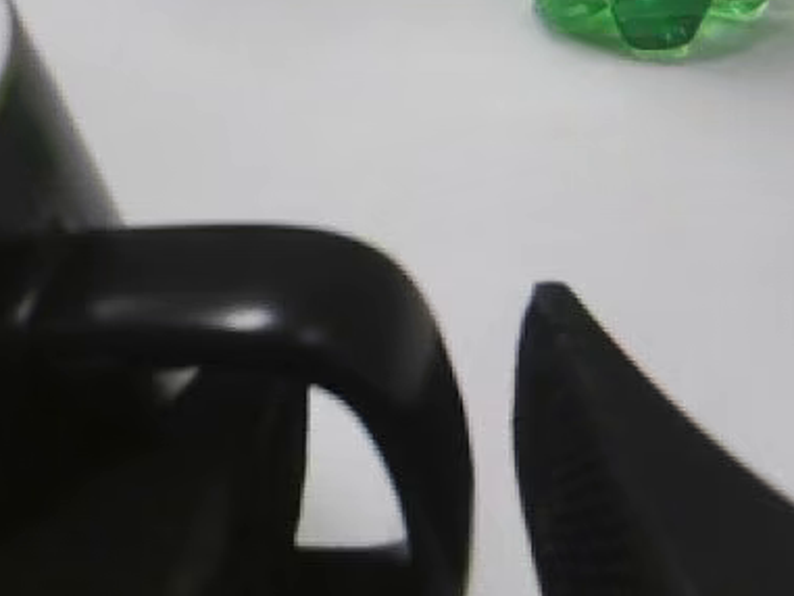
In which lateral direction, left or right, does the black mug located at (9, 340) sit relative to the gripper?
Easy: left.
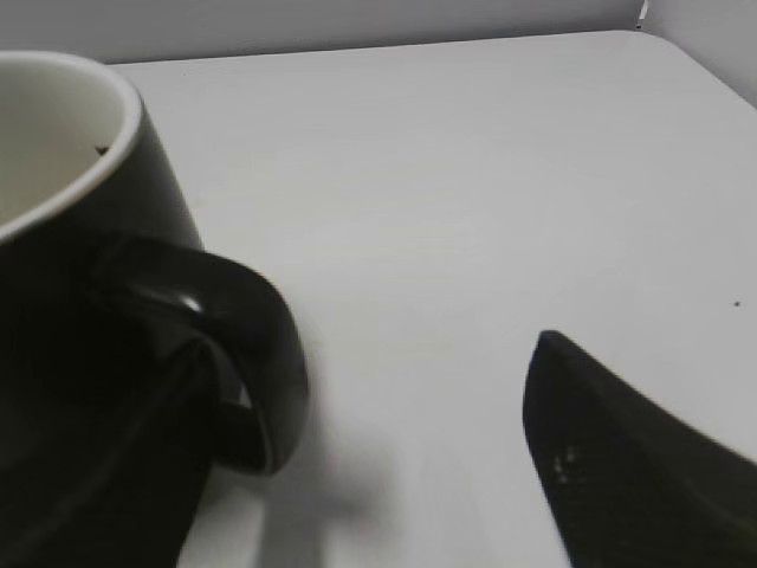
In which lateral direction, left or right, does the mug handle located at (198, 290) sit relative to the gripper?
Easy: left.
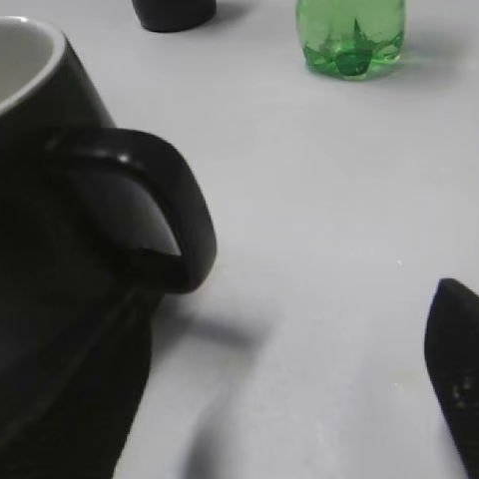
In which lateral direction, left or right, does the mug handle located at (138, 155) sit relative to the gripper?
Easy: left.
